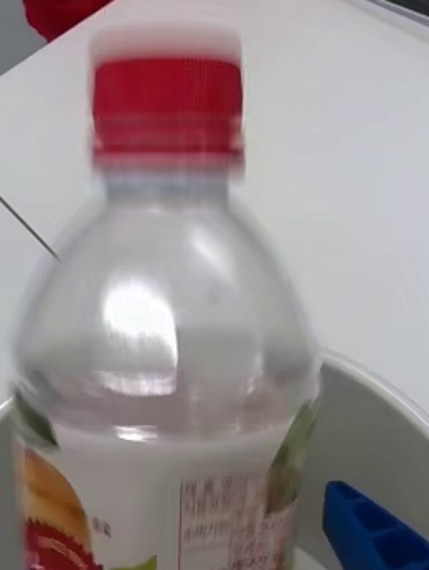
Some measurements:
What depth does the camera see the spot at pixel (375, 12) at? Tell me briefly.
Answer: Relative to the camera, the spot at pixel (375, 12) sits at a depth of 70.2 centimetres.
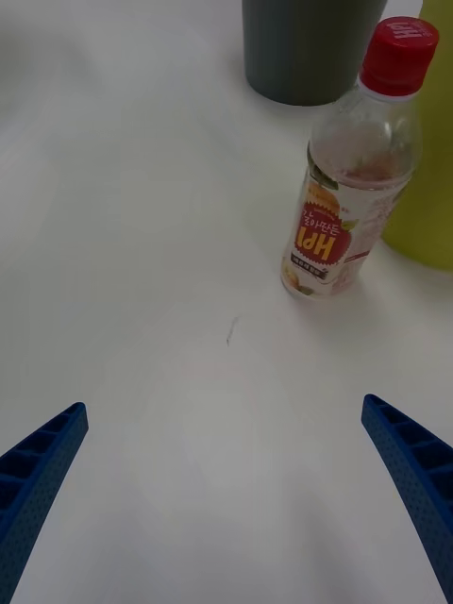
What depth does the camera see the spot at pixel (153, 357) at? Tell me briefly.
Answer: Relative to the camera, the spot at pixel (153, 357) sits at a depth of 30.2 centimetres.
